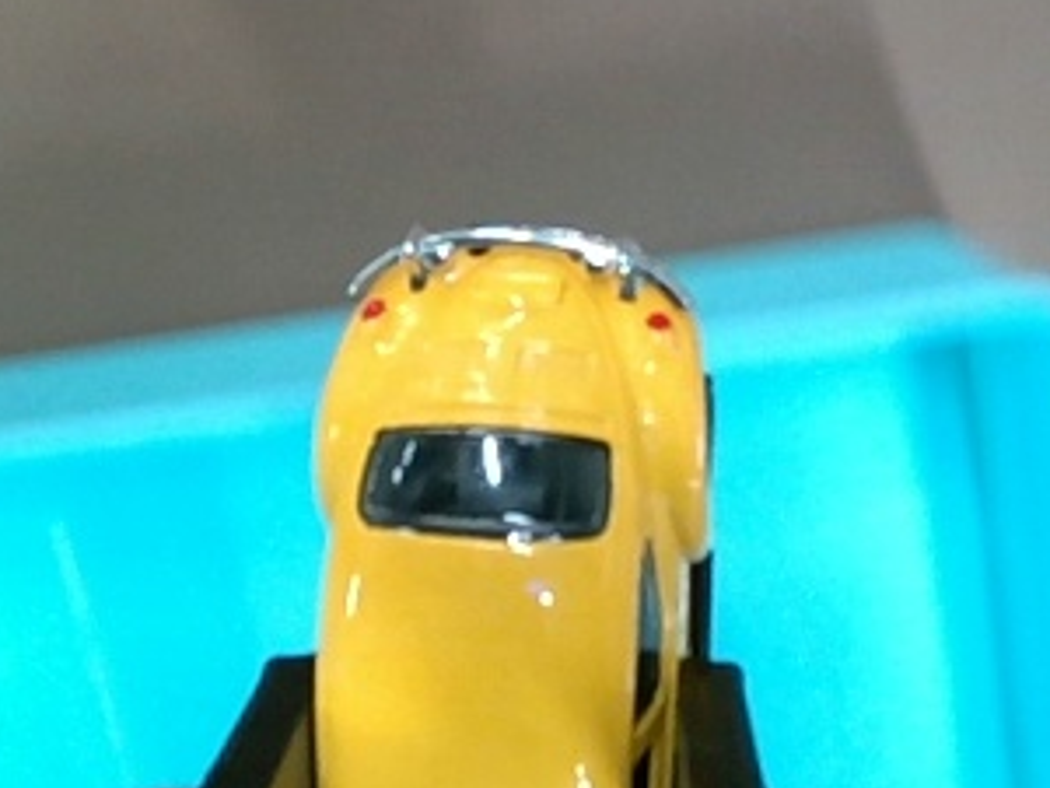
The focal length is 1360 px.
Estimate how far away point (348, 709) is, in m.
0.140
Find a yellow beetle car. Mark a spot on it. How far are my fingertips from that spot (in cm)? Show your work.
Where the fingertips would meet: pixel (510, 740), depth: about 16.4 cm
Yellow beetle car: pixel (516, 383), depth: about 14.3 cm
Ahead = object depth - fingertip depth = 14.3 - 16.4 = -2.1 cm
Right of the fingertips: about 0.2 cm
Down from the fingertips: about -4.5 cm
Straight-line distance = sqrt(ahead^2 + right^2 + down^2) = sqrt((-2.1)^2 + 0.2^2 + (-4.5)^2) = 5.0 cm
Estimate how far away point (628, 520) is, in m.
0.142
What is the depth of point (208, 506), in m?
0.364
